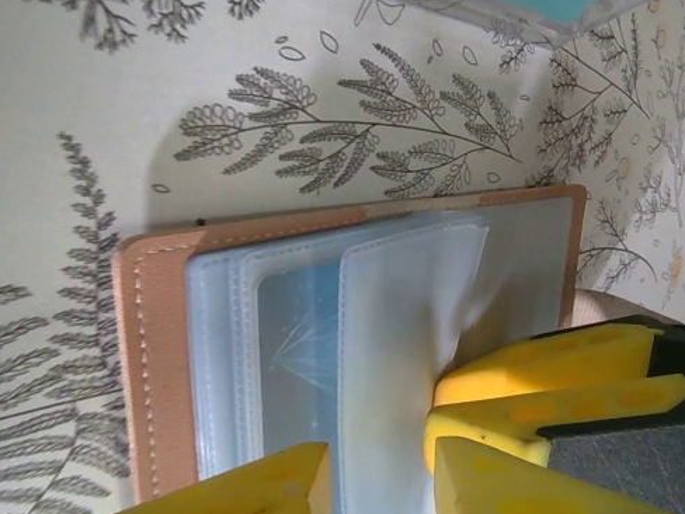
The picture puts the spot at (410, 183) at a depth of 14.6cm.
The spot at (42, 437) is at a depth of 10.1cm.
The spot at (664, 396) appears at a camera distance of 11.1cm.
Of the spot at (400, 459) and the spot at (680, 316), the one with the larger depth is the spot at (680, 316).
